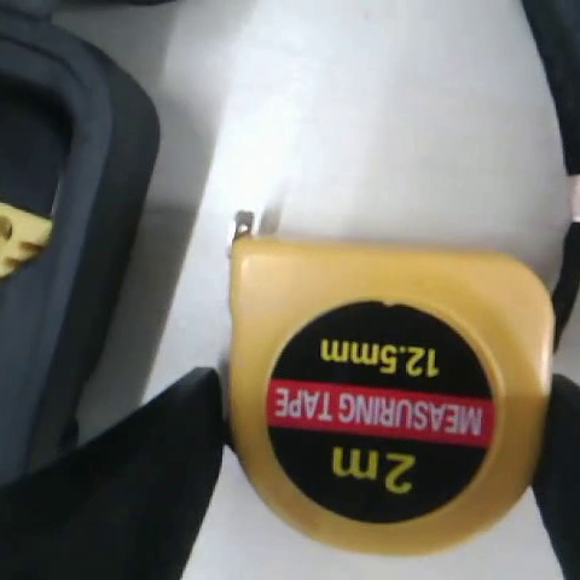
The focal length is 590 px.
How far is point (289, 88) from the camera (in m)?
0.12
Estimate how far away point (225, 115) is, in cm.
12.3
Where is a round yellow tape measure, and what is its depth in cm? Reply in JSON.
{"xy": [390, 367], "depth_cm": 10.4}
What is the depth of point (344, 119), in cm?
12.2
